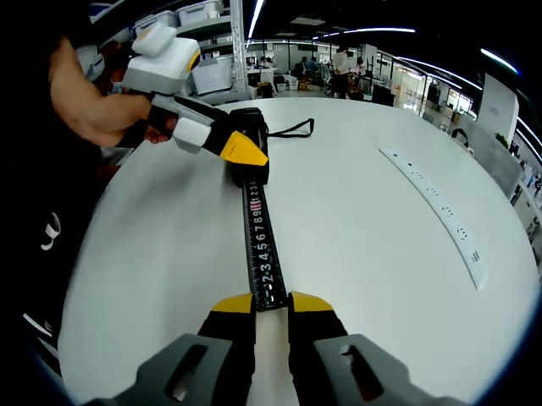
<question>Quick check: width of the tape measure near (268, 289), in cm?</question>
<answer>About 2.3 cm</answer>
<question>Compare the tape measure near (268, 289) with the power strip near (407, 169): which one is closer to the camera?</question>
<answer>The tape measure</answer>
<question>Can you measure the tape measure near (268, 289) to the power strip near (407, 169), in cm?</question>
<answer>About 29.7 cm</answer>
